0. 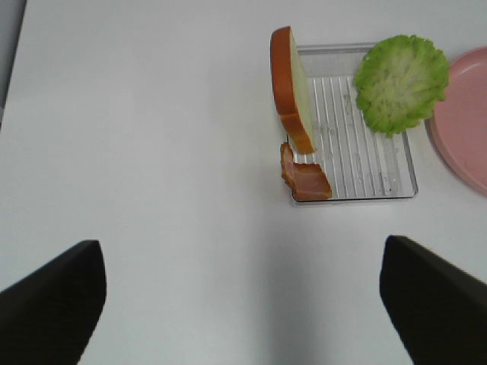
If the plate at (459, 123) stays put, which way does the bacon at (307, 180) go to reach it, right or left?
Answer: right
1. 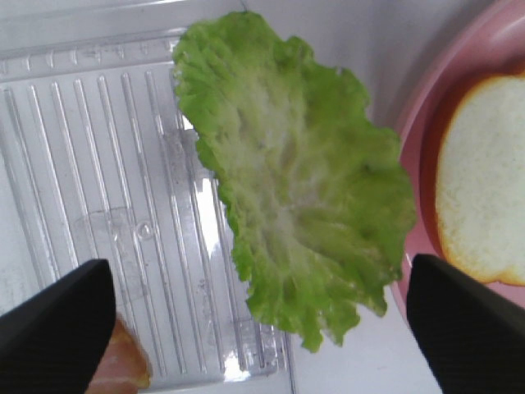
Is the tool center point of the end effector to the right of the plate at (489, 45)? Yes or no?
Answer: no
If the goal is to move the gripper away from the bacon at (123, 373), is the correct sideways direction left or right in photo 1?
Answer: right
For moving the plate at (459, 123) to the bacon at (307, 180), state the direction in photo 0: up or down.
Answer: down
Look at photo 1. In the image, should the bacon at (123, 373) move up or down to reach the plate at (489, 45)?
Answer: up
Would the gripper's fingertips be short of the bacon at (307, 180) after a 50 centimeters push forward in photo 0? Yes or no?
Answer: no
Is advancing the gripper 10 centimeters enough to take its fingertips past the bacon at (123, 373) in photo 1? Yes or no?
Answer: yes
